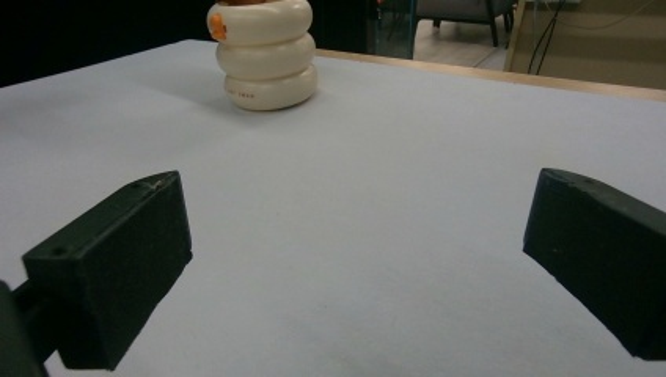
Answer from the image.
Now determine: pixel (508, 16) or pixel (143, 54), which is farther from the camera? Pixel (508, 16).
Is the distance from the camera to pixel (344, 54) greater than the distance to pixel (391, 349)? Yes.
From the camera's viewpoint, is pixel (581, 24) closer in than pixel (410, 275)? No.
